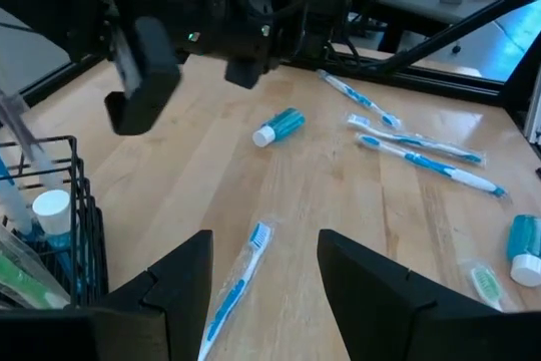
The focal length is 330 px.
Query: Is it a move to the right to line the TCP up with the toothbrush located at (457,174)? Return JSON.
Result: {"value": true}
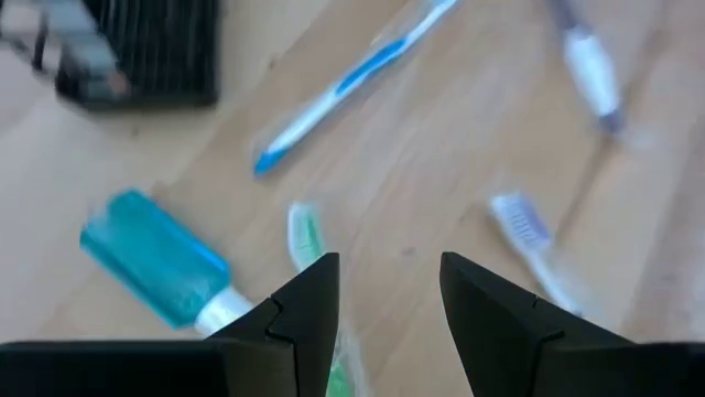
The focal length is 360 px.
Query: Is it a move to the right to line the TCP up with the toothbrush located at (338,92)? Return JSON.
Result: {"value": false}
